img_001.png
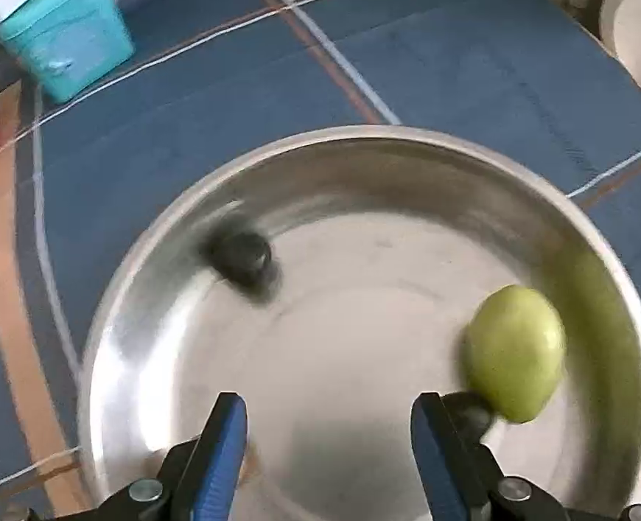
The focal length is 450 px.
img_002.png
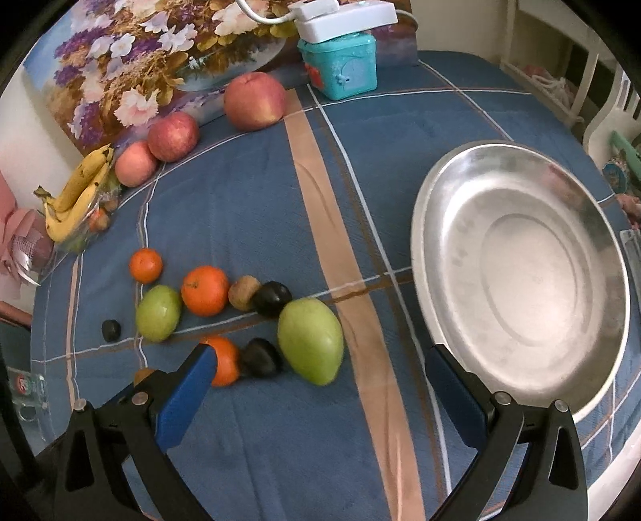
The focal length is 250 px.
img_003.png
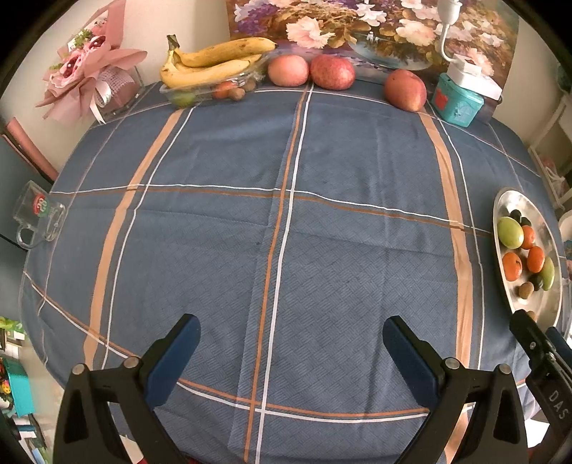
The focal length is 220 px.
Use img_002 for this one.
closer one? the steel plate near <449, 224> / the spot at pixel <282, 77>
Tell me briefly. Pretty sure it's the steel plate near <449, 224>.
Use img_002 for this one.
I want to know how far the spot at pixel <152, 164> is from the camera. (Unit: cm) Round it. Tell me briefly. Around 28cm.
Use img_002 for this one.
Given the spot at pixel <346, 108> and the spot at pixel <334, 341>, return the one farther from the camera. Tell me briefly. My answer is the spot at pixel <346, 108>.
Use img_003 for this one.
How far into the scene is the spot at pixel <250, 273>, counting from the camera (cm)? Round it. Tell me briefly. 21cm from the camera.
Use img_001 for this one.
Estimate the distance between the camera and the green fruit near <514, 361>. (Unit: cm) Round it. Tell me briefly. I'd estimate 15cm.
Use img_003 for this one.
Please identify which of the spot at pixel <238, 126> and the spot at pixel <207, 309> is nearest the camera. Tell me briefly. It's the spot at pixel <207, 309>.
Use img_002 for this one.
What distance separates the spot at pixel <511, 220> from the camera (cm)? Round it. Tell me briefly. It's 16cm away.
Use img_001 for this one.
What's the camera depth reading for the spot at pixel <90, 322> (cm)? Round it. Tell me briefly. Close to 21cm.
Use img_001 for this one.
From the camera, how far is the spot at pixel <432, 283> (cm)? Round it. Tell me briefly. It's about 20cm away.
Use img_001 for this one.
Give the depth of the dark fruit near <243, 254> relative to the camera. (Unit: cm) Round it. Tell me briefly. The dark fruit near <243, 254> sits about 20cm away.
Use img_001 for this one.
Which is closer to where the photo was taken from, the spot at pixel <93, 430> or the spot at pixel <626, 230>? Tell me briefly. The spot at pixel <93, 430> sits closer.
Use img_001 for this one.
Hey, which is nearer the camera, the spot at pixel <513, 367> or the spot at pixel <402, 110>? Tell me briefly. It's the spot at pixel <513, 367>.
